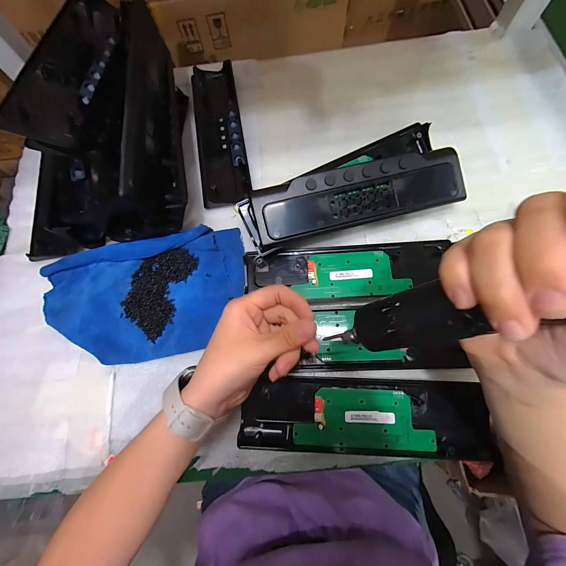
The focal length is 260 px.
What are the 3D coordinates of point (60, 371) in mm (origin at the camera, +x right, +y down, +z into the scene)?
(-257, 101, 301)

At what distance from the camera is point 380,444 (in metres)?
0.26

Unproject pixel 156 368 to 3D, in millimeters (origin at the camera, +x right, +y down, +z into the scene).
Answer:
(-148, 99, 304)

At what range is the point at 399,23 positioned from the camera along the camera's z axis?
833 millimetres

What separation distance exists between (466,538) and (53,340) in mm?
1273

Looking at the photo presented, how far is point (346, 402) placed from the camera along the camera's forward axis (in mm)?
270

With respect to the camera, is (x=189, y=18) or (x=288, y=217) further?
(x=189, y=18)

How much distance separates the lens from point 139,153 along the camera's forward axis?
0.888 ft

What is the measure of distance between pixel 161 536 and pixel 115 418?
0.96 m

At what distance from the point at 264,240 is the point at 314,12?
2.890 feet

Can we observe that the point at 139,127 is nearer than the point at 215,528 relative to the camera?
Yes

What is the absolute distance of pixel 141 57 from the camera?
0.924 ft

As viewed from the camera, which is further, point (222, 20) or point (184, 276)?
point (222, 20)

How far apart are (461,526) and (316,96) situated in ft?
4.25

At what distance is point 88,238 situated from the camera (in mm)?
325

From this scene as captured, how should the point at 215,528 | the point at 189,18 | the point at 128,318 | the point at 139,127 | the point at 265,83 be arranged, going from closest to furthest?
the point at 139,127 < the point at 128,318 < the point at 215,528 < the point at 265,83 < the point at 189,18

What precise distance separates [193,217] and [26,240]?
0.22 m

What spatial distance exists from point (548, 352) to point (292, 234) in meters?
0.21

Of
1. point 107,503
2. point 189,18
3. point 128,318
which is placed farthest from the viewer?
point 189,18

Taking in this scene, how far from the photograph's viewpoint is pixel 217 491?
0.42m

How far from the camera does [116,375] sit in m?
0.30

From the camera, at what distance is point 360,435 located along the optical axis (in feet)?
0.86

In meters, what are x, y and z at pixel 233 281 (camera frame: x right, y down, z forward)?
(-0.060, -0.002, 0.317)
